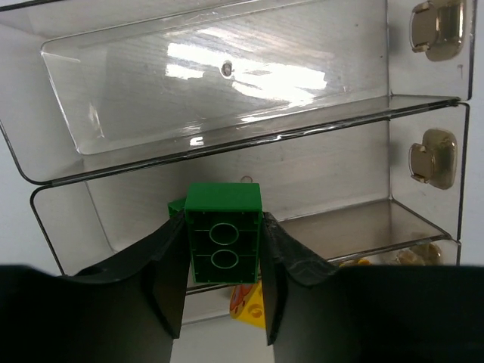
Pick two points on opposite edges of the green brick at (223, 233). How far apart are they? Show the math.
Real size ≈ 4.7 cm
Edges: (223, 183), (223, 282)
Size in pixels = 282 - 183 = 99 px
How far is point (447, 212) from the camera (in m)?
0.178
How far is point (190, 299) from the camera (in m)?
0.247
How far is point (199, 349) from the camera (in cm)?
26.6
